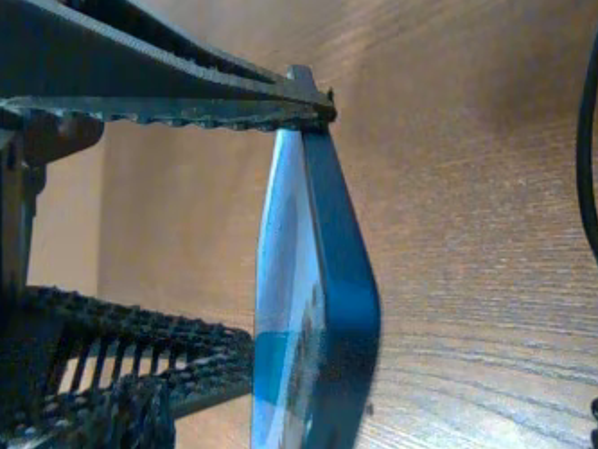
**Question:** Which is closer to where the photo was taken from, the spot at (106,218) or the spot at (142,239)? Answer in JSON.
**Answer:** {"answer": "spot at (142,239)"}

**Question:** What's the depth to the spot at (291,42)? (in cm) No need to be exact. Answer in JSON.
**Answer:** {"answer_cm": 38}

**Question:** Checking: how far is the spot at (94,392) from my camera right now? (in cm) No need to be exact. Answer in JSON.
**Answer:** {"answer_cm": 16}

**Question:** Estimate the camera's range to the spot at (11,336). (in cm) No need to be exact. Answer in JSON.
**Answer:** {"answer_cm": 17}

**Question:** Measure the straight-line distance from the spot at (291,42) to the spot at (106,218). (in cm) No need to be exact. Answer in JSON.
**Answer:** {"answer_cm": 54}

